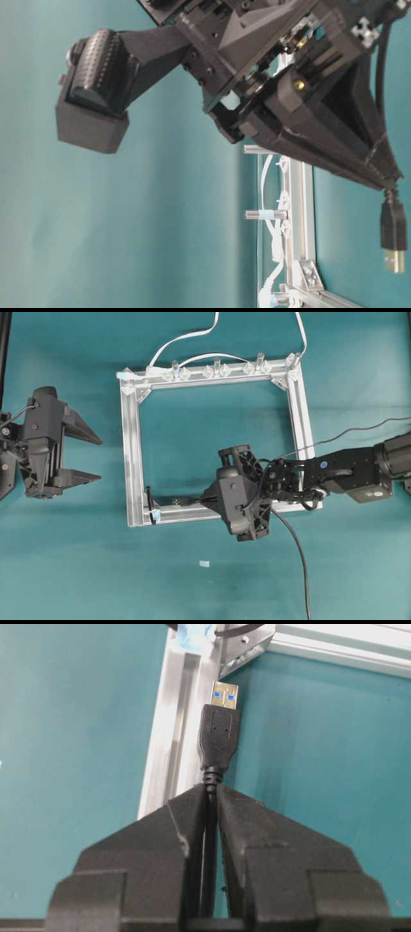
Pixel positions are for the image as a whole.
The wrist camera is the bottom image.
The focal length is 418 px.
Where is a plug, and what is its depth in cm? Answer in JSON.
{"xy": [218, 733], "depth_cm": 16.3}
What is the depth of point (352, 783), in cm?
24.0
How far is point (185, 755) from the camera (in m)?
0.210
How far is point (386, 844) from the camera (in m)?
0.233
